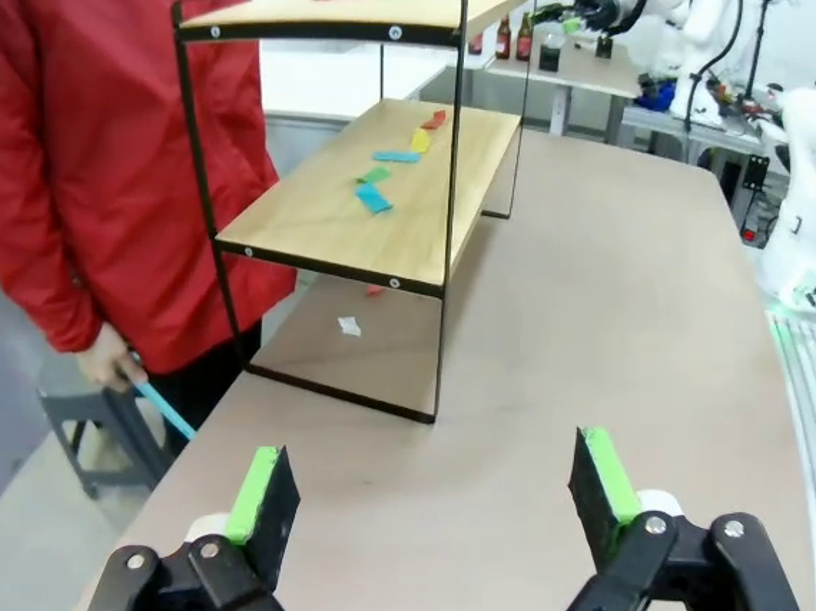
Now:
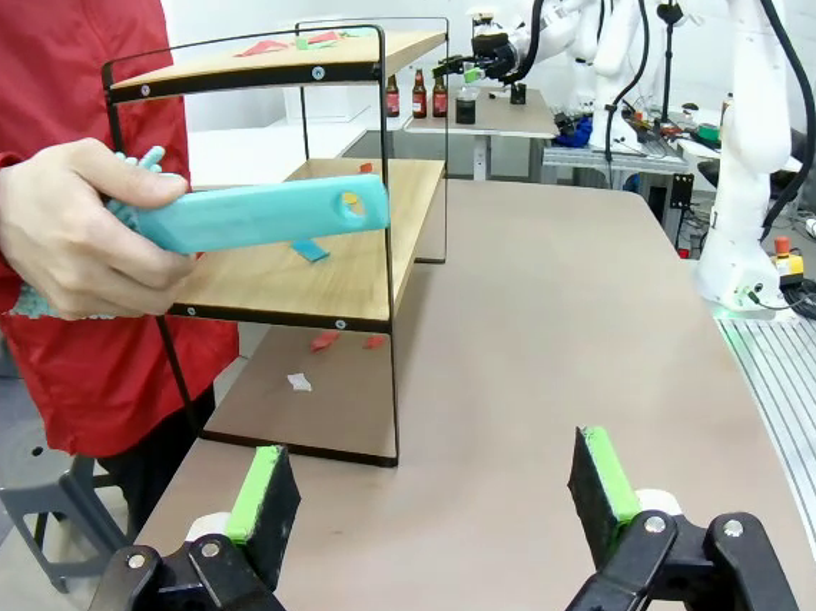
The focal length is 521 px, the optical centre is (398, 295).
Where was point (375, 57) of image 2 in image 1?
[456, 23]
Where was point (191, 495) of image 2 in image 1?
[229, 431]
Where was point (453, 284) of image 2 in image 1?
[515, 240]
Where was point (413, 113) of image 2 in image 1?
[495, 53]
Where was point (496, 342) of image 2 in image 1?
[549, 309]
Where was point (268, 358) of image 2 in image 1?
[322, 296]
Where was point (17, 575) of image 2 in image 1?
[50, 478]
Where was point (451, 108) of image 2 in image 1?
[535, 53]
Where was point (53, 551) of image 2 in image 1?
[88, 457]
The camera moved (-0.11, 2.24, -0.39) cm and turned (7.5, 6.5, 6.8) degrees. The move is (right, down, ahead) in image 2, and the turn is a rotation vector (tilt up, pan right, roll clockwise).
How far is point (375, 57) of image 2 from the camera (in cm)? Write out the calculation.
Match in image 1: (456, 23)
Lens distortion: too large to triangulate
Depth by eye ≈ 28.7 cm
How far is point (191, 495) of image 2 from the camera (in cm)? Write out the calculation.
Match in image 1: (229, 431)
Lens distortion: too large to triangulate
Depth by eye ≈ 42.3 cm
